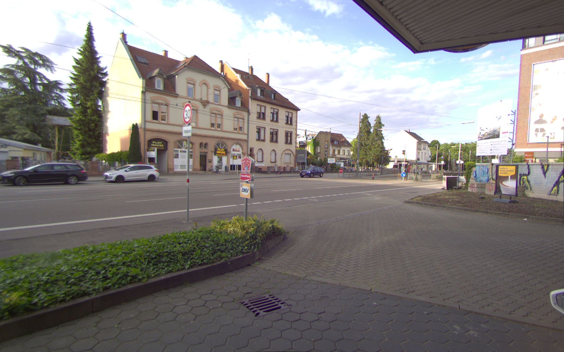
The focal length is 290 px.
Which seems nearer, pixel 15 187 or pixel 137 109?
pixel 15 187

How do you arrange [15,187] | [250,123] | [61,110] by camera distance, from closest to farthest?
[15,187] < [250,123] < [61,110]

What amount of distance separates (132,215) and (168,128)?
27.8 meters

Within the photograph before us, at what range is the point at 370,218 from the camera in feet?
30.4

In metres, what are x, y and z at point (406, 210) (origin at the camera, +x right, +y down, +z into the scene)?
(4.54, 1.17, 10.74)

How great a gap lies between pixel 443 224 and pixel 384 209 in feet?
10.6

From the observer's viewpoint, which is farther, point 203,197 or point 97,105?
point 97,105

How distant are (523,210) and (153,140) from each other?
34.2 m

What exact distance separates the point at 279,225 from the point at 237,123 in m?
37.4

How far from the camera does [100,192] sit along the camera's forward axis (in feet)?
46.5

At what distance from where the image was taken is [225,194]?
15142 millimetres

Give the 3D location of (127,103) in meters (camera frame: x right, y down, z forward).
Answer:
(-18.57, -8.50, 34.26)

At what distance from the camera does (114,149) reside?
3743cm

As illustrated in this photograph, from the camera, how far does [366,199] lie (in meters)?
15.2

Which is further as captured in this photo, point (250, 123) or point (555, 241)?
point (250, 123)

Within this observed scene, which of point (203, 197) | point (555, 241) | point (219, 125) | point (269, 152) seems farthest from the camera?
point (269, 152)

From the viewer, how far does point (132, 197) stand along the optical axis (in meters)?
13.0

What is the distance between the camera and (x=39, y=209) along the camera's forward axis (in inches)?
374

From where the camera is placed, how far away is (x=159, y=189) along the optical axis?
16479 millimetres

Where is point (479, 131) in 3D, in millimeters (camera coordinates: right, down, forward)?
(12786, -2960, 18948)

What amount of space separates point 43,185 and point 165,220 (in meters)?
15.5

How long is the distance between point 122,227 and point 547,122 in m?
40.7

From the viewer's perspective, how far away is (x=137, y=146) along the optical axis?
3205 centimetres
